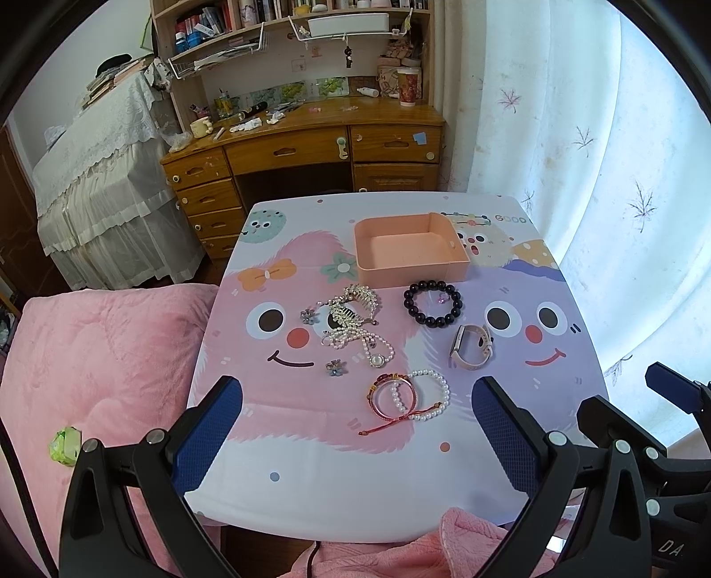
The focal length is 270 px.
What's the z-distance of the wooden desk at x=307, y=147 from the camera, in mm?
884 millimeters
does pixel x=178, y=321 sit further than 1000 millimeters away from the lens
No
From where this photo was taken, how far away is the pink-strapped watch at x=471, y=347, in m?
0.364 meters
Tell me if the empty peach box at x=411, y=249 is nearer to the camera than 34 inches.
Yes
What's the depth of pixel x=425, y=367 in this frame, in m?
0.354 meters
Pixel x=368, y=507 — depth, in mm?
252 millimeters
